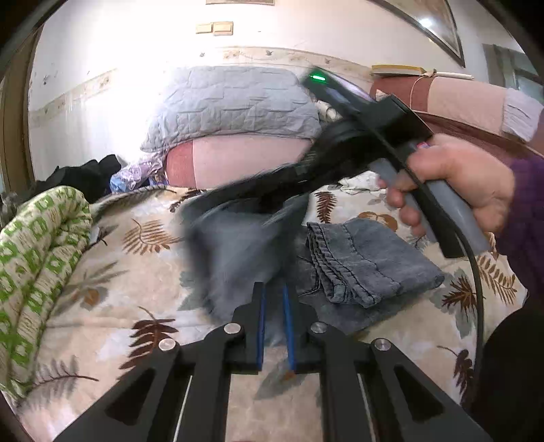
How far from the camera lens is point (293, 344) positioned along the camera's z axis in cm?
7.0

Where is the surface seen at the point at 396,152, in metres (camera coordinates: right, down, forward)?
(0.094, -0.061, 0.127)

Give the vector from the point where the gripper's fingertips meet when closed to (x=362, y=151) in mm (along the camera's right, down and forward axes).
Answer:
(70, -98, 9)

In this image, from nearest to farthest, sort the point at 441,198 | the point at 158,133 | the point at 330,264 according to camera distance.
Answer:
the point at 441,198, the point at 330,264, the point at 158,133

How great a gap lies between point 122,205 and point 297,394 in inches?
23.49

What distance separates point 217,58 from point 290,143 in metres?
0.546

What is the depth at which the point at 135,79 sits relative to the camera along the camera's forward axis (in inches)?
22.72

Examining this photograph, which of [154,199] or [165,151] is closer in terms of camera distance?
[154,199]

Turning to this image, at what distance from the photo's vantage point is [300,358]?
0.064 metres

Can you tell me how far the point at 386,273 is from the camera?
0.819ft

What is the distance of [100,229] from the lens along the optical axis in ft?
1.318

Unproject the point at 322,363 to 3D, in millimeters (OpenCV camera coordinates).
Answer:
(18, 44, 61)

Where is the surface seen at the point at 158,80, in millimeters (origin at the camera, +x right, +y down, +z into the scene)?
(-485, -664, 621)

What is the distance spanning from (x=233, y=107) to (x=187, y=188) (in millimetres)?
292

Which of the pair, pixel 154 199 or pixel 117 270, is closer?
pixel 117 270

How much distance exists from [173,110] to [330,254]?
2.024 ft

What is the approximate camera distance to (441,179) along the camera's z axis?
4.32 inches

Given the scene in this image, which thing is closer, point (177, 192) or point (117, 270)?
point (117, 270)

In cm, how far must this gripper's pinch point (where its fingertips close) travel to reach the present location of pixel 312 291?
13.3

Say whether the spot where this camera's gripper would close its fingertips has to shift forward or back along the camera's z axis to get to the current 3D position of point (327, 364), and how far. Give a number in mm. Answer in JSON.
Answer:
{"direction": "back", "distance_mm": 75}

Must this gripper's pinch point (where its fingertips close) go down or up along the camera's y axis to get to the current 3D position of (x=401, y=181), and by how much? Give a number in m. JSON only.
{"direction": "up", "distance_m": 0.074}

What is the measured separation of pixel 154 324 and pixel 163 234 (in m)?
0.239

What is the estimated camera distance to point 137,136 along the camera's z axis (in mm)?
713

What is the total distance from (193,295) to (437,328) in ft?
1.116

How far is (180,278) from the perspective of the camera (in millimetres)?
294

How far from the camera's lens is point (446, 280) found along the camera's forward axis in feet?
0.874

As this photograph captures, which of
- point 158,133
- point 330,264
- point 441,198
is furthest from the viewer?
point 158,133
